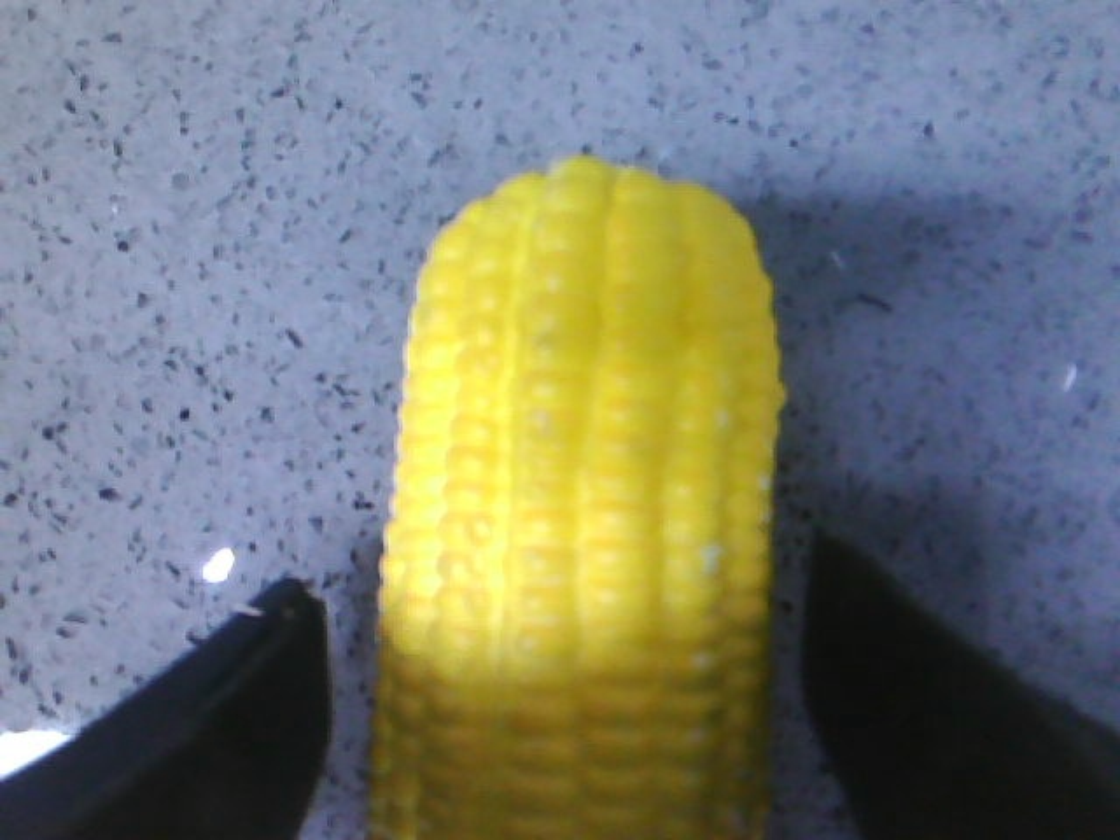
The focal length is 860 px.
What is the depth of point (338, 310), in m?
0.147
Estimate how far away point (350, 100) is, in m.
0.153
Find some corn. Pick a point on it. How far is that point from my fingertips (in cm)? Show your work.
Where the fingertips would meet: at (576, 636), depth ≈ 11.7 cm
Corn: at (573, 630), depth ≈ 9.4 cm
Forward = object depth - fingertip depth = 9.4 - 11.7 = -2.3 cm
Right of the fingertips ≈ -0.1 cm
Down from the fingertips ≈ -0.7 cm
Distance = √(forward² + right² + down²) = √((-2.3)² + (-0.1)² + (-0.7)²) = 2.4 cm
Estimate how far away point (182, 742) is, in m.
0.076
